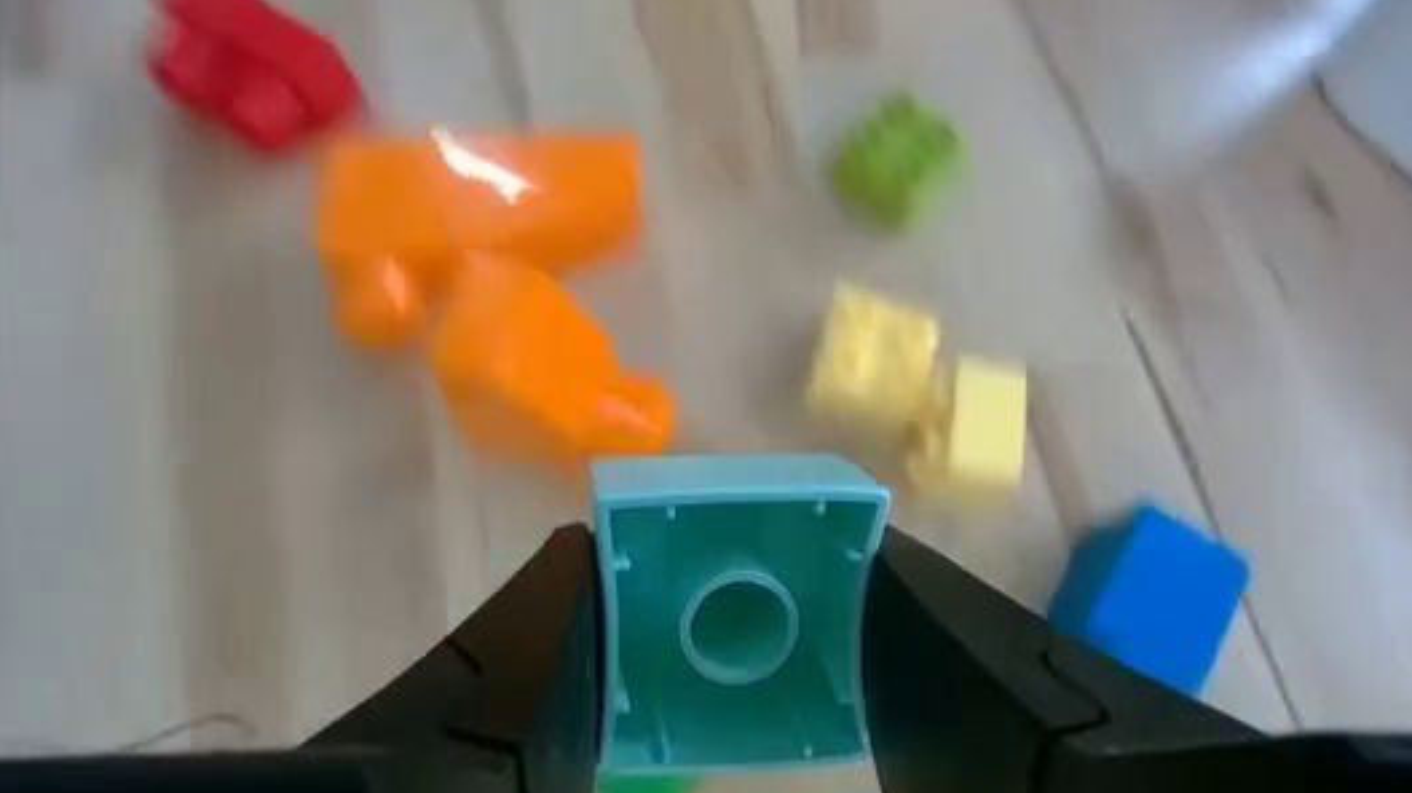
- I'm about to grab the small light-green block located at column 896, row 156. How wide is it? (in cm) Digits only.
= 4.0
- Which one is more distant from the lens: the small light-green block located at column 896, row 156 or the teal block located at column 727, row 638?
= small light-green block
